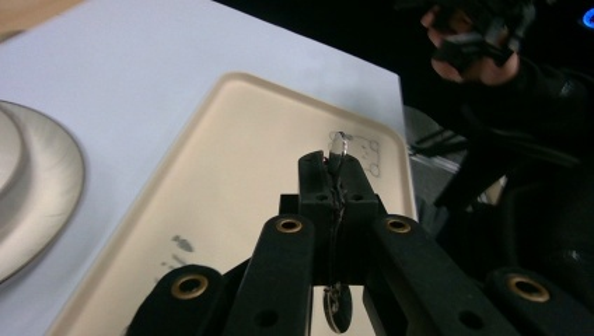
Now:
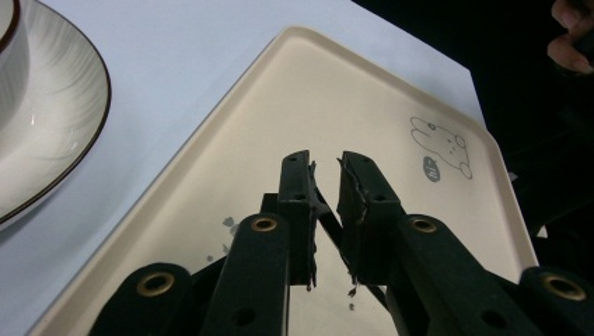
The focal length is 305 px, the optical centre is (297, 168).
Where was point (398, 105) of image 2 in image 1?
[320, 124]
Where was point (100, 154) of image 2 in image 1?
[86, 205]
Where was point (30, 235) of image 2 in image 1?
[49, 264]
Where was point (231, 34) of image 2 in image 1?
[178, 88]
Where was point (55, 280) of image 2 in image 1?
[68, 289]
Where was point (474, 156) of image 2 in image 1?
[385, 156]
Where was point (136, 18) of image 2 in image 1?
[100, 92]
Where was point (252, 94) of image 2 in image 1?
[195, 139]
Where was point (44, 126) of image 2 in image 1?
[46, 193]
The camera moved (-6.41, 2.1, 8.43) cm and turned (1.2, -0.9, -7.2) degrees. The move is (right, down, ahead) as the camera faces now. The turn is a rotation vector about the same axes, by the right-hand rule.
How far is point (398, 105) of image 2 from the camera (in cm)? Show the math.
In image 1: (320, 124)
Lens distortion: small
Corrected for the turn = (320, 124) rotated by (-1.2, 0.9, 7.2) degrees = (330, 134)
Shift in x = 330 - 398 = -68 px
Pixels from centre = 330 - 297 = 33 px
Depth = (focal length * move right - pixels from centre * move ahead) / shift = (305 * (-6.41) - 33 * 8.43) / (-68) = (-1955.05 - 278.19) / (-68) = -2233.24 / (-68) = 32.8 cm
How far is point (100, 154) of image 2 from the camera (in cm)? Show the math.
In image 1: (86, 205)
Lens distortion: small
Corrected for the turn = (86, 205) rotated by (-1.2, 0.9, 7.2) degrees = (89, 185)
Shift in y = 185 - 154 = 31 px
Pixels from centre = 185 - 168 = 17 px
Depth = (focal length * move down - pixels from centre * move ahead) / shift = (305 * 2.1 - 17 * 8.43) / 31 = (640.5 - 143.31) / 31 = 497.19 / 31 = 16.0 cm
